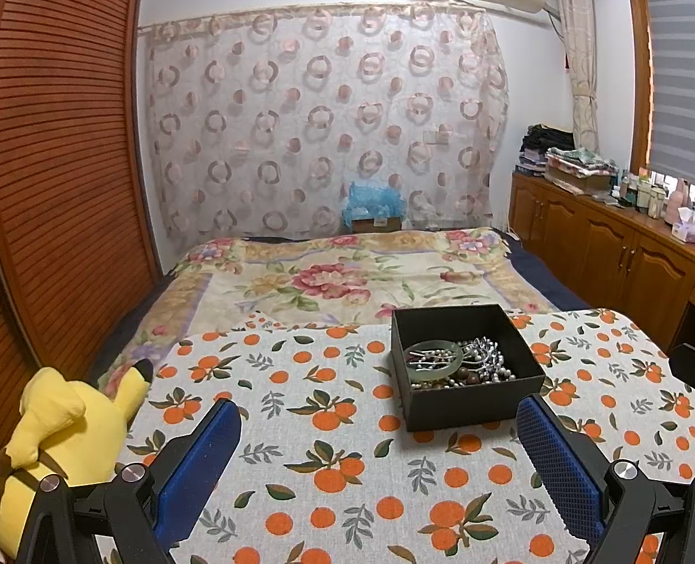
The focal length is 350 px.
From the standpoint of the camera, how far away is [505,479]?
0.763ft

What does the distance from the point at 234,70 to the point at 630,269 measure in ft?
7.817

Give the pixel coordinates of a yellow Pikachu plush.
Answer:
(52, 442)

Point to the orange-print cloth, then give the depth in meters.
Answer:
(357, 504), 0.230 meters

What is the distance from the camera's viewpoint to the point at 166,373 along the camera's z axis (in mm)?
372

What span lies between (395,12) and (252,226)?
1672 mm

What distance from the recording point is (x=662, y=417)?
244 mm

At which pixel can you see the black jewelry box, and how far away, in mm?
[464, 363], 350 mm

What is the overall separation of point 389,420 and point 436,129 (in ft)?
6.811

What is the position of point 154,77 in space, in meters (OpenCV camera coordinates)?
(-1.261, -1.317, 1.664)

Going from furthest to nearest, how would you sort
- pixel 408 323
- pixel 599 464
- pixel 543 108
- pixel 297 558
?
1. pixel 543 108
2. pixel 408 323
3. pixel 297 558
4. pixel 599 464

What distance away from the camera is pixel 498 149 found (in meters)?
2.067

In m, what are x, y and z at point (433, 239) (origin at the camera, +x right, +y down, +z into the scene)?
(0.377, -0.190, 1.483)

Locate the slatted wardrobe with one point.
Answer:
[61, 145]

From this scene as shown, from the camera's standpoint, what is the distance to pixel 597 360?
346 mm

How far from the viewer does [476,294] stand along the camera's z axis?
1067mm

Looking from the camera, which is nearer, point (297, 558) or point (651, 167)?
point (297, 558)

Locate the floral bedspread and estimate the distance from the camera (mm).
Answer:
[336,274], 1257 mm

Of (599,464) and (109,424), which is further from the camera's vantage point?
(109,424)

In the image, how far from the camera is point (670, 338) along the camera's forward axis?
3.032ft

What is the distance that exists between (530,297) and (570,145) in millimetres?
1442

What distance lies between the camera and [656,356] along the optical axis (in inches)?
12.98
